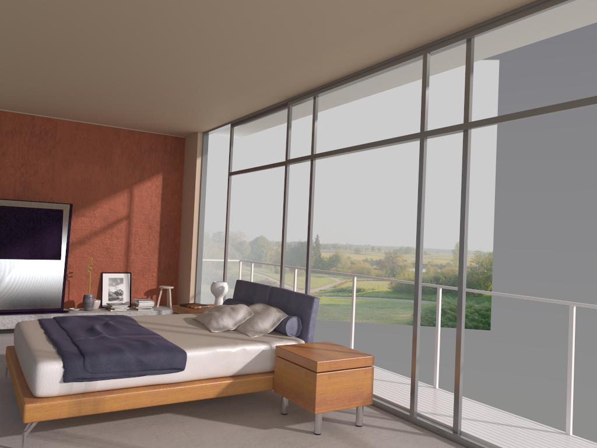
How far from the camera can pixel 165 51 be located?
4777mm

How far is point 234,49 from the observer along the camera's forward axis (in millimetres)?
4656

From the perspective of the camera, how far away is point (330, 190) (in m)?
25.1

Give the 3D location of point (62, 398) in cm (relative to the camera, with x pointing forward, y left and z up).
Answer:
(356, 162, -120)

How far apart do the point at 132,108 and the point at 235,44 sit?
3057 mm

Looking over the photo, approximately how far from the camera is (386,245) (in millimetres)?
24704

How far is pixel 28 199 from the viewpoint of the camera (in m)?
7.63

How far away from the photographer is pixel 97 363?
12.1ft

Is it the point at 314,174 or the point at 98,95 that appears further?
the point at 98,95

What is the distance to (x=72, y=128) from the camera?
796 centimetres

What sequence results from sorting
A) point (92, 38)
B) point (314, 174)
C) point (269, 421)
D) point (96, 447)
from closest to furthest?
1. point (96, 447)
2. point (269, 421)
3. point (92, 38)
4. point (314, 174)

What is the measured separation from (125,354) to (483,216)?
22.7 m

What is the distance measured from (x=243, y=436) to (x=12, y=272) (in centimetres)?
491

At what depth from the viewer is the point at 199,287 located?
842 cm

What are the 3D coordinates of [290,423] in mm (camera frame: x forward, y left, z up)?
(4136, 63, -1597)

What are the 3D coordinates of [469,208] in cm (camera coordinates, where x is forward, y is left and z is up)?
(2430, -804, 73)

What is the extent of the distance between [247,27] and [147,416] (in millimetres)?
3228

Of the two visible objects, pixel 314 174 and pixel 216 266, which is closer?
pixel 314 174

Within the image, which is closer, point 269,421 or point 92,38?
point 269,421

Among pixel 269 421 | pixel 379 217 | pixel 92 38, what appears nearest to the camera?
pixel 269 421

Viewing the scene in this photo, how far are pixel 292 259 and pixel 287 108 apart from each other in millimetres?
19246

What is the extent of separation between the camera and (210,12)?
3914mm

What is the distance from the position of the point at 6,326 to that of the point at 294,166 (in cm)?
1926
